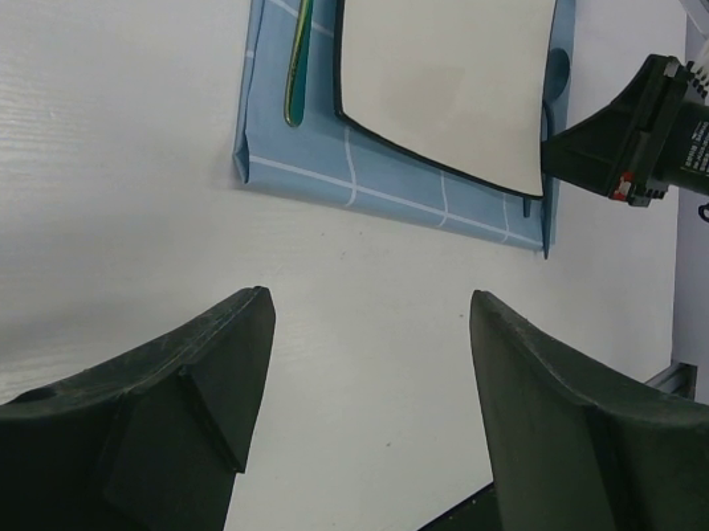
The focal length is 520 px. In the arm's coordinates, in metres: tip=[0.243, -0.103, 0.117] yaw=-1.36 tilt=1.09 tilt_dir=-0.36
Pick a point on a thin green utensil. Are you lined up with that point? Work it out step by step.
Thin green utensil: at (304, 37)
Going straight down, the gripper lands at: (192, 267)
Gap right in the image ≈ 0.058 m
Gap up in the image ≈ 0.113 m
Image right, in the arm's axes = (cos(yaw), sin(yaw)) = (cos(-1.36), sin(-1.36)) = (0.209, -0.978)
Image up, in the arm's axes = (-sin(yaw), cos(yaw)) = (0.978, 0.209)
Move = gap right · image right + gap up · image up = 0.058 · (0.209, -0.978) + 0.113 · (0.978, 0.209) = (0.123, -0.033) m
Target = tip + move = (0.243, -0.103) + (0.123, -0.033) = (0.366, -0.136) m
Distance to move = √(0.123² + (-0.033)²) = 0.127 m
Lined up (within 0.02 m)? 0.127 ≥ 0.02, so no
